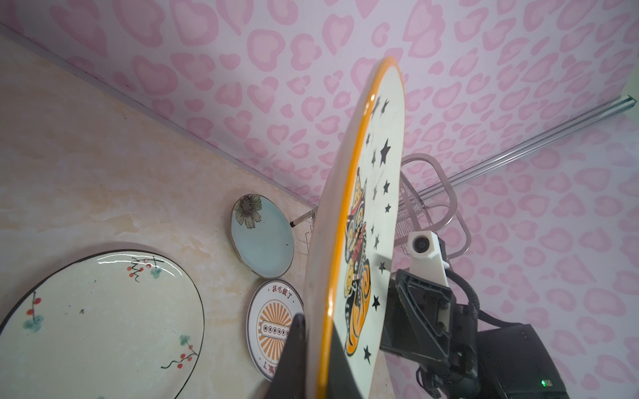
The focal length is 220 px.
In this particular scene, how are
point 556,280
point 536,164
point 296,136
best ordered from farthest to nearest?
point 536,164 → point 556,280 → point 296,136

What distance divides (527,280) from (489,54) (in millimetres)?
637

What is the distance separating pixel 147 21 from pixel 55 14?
0.122m

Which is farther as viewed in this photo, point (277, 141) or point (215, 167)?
point (277, 141)

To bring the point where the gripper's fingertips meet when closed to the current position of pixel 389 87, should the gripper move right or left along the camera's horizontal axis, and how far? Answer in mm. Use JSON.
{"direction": "right", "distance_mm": 42}

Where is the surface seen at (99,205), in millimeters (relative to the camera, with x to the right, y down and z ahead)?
(-305, 8, 322)

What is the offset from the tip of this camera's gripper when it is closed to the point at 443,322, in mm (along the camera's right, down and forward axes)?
(125, 57, 114)

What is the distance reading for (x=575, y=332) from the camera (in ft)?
2.001

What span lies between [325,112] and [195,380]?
54.8cm

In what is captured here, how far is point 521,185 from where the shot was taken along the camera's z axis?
0.773 m

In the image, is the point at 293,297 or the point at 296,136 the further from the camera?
the point at 296,136

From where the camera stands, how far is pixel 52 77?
33.9 cm

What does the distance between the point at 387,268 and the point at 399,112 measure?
0.119 meters

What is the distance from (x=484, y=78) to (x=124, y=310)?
0.850 metres

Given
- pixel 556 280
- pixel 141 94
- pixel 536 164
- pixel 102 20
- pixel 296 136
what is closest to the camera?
pixel 102 20

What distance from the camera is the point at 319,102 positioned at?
0.533 meters

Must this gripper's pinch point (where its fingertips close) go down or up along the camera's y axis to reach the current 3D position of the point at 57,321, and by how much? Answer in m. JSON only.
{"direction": "down", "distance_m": 0.075}

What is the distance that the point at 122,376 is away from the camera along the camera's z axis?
0.271 m

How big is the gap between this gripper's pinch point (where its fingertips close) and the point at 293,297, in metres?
0.477

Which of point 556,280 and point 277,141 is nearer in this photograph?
point 277,141

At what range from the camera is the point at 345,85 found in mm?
511

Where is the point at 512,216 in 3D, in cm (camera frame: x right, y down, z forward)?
(68.9, 5.5, 76.2)

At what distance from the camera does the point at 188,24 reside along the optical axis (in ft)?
1.216

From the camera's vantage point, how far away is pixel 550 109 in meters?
0.688

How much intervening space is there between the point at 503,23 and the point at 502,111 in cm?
27.6

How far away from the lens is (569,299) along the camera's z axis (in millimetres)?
633

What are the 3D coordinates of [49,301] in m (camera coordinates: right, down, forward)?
(-0.283, 0.103, 0.241)
